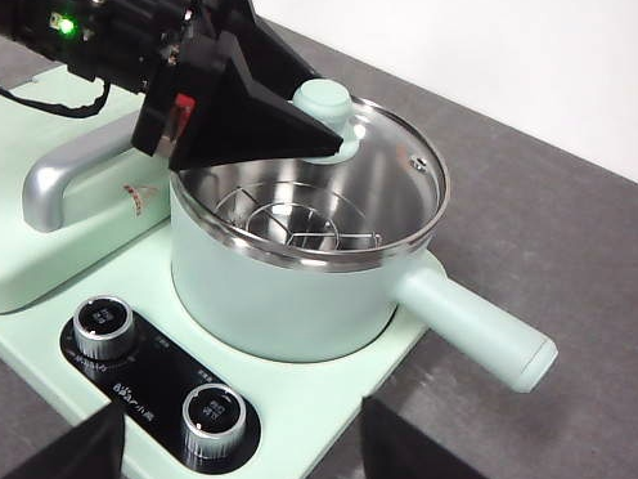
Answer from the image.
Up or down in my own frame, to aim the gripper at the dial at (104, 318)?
down

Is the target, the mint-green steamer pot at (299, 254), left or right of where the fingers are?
right

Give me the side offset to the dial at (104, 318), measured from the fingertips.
left by 0.078 m

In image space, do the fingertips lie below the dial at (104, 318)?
yes

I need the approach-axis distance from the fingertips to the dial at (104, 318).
0.195 m

